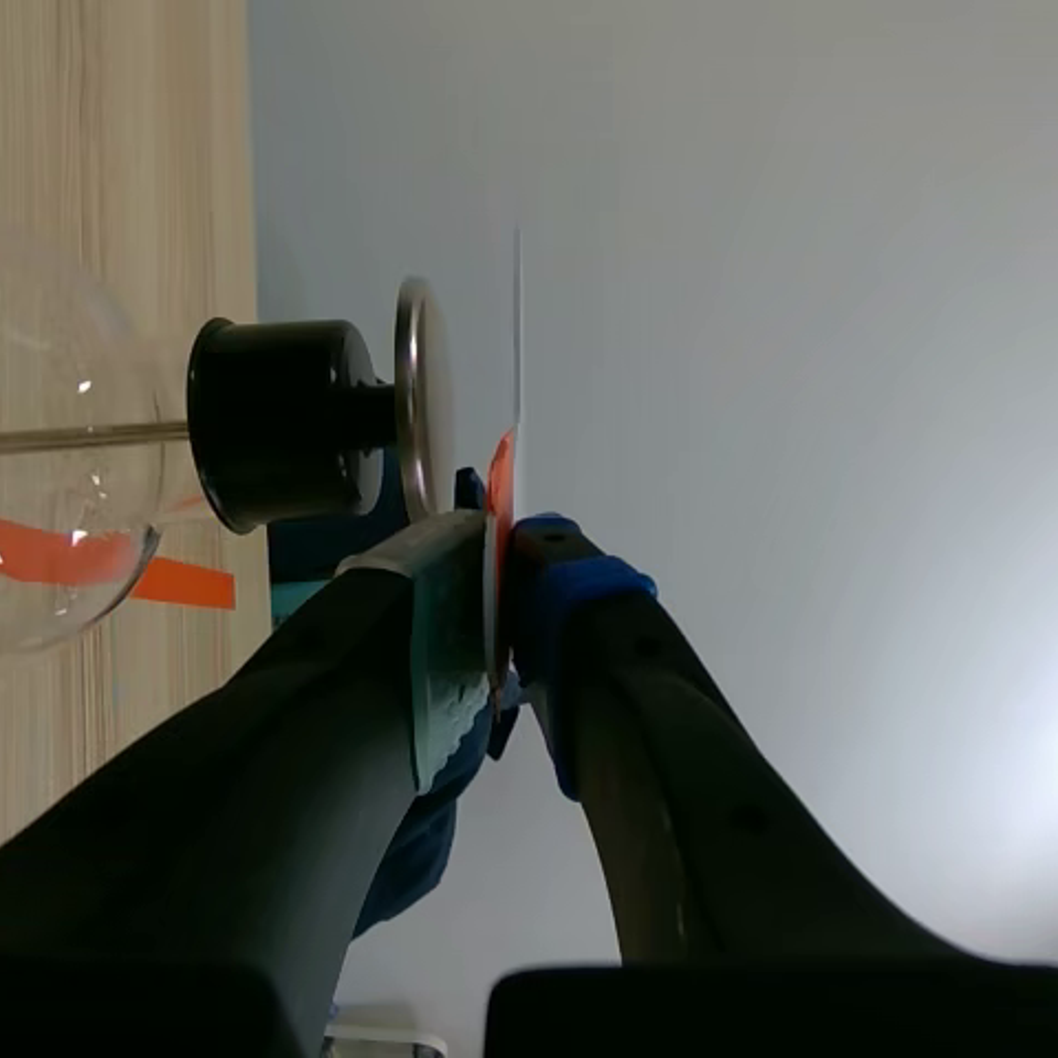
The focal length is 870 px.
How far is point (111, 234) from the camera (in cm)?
36.2
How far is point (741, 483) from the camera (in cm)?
111.9
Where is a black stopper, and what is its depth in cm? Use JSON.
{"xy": [289, 402], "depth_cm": 14.4}
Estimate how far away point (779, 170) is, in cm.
89.0
